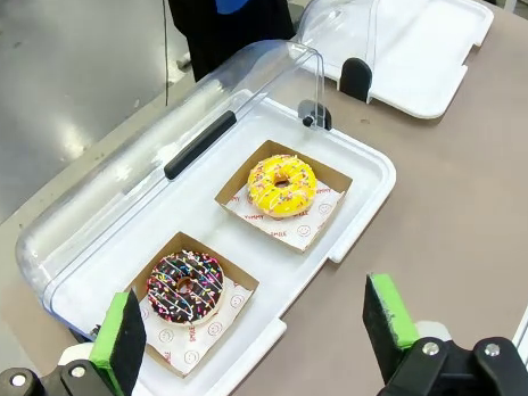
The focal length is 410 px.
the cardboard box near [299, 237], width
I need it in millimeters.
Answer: 144
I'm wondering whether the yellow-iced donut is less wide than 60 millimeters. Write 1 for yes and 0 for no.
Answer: 0
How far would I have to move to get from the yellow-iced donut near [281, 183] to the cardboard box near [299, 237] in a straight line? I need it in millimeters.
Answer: 79
